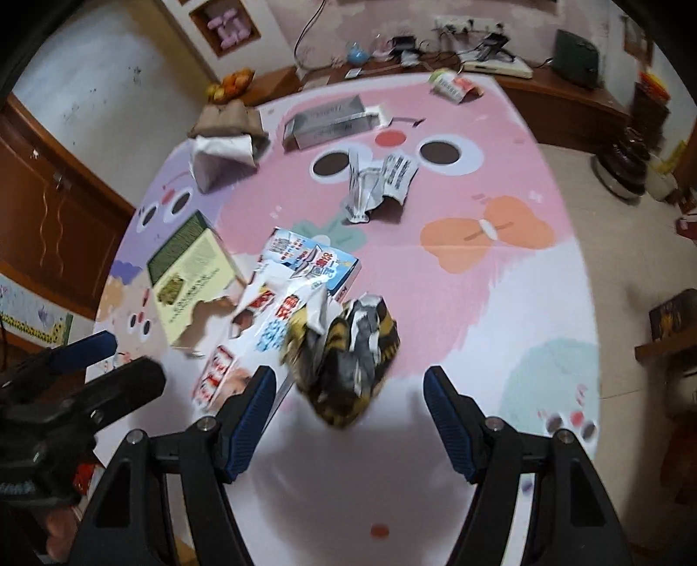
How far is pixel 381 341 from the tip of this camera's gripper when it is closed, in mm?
25

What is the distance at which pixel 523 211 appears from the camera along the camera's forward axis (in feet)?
0.581

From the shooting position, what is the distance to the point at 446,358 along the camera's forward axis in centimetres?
15.9

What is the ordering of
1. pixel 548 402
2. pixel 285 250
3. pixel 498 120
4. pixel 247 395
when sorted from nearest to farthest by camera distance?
pixel 247 395, pixel 548 402, pixel 285 250, pixel 498 120

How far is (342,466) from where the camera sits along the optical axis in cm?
15.1

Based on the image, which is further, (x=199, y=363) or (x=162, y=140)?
(x=162, y=140)

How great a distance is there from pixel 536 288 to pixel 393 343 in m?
0.112

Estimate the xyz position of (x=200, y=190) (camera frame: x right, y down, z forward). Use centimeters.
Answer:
(-21.3, -15.6, 31.5)

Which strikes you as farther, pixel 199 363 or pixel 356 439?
pixel 199 363

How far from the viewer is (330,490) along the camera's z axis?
146mm

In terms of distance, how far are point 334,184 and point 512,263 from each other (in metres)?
0.173

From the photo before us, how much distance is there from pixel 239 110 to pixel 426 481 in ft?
1.300

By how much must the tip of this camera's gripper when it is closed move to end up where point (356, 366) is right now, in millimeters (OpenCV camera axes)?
(3, -3, 0)

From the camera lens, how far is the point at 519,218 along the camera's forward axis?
176 mm

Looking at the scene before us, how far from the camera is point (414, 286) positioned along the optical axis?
0.182 m

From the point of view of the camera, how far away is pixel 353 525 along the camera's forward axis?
0.132 m

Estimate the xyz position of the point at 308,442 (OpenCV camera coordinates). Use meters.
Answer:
(-0.028, 0.097, 0.162)

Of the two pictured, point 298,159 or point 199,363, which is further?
point 298,159

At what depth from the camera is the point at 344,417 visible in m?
0.134

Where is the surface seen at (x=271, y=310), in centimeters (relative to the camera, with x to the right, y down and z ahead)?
(-5.2, 0.7, 17.2)

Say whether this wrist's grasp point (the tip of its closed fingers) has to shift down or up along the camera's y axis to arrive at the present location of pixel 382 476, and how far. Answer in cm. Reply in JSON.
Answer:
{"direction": "down", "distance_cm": 7.5}

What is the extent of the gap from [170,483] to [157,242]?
31.3cm

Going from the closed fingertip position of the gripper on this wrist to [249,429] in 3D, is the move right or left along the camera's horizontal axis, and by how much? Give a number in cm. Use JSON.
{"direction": "left", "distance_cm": 3.6}

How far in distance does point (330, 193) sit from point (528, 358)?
213mm

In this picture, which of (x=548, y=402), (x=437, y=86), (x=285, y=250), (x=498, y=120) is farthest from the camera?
(x=437, y=86)

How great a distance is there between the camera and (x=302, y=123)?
26.3 centimetres

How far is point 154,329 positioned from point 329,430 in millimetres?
232
